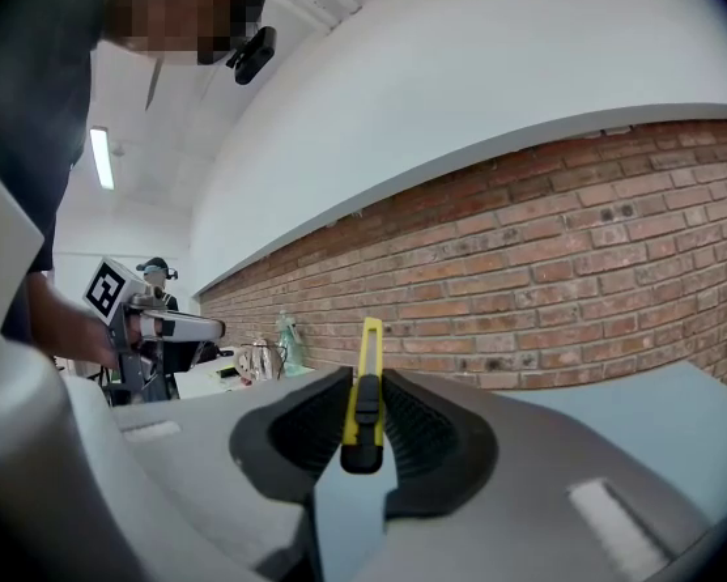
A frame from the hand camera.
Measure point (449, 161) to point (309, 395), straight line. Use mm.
About 582mm apart.
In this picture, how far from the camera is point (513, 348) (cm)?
About 45.9cm.
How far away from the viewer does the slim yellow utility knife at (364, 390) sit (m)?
The depth is 0.108m.
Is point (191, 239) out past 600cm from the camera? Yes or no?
no
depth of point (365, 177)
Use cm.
Maybe 55.0cm.
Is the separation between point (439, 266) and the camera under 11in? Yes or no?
no
